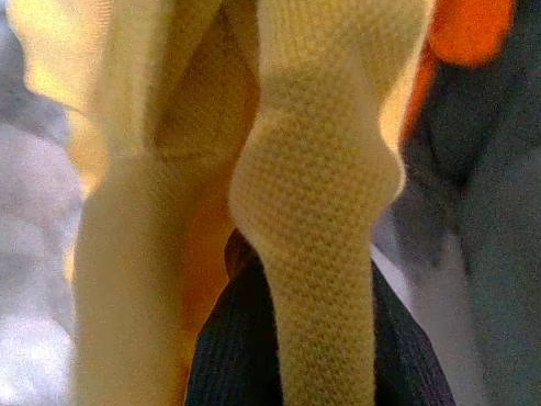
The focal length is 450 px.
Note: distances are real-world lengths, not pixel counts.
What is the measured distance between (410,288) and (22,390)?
724mm

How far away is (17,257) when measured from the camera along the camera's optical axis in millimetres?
854

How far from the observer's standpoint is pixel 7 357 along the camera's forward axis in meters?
0.747

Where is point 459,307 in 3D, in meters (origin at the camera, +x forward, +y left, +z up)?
(0.862, -0.364, -0.203)

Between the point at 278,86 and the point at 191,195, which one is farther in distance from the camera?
the point at 191,195

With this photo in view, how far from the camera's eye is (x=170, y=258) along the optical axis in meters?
0.089

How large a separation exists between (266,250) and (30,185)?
1037 mm

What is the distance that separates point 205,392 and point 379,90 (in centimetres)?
4.7

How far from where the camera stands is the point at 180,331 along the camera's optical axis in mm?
91

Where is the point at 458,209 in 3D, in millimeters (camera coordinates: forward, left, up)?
(951, -397, -13)

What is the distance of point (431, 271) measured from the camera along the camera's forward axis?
90.3 centimetres

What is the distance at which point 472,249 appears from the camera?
83.7 cm

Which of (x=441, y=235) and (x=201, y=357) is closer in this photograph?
(x=201, y=357)

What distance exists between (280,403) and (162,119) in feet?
0.169

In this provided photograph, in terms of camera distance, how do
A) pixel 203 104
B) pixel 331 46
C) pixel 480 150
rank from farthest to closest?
pixel 480 150
pixel 203 104
pixel 331 46

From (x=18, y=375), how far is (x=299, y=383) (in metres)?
0.842

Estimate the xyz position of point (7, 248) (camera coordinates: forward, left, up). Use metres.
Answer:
(0.863, 0.529, -0.092)

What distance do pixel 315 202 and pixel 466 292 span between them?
3.026ft

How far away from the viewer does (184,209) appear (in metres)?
0.087

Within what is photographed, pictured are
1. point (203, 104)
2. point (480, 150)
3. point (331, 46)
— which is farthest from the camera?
point (480, 150)

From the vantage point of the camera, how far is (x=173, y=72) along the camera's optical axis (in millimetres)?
73

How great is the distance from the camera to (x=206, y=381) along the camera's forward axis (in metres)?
0.060
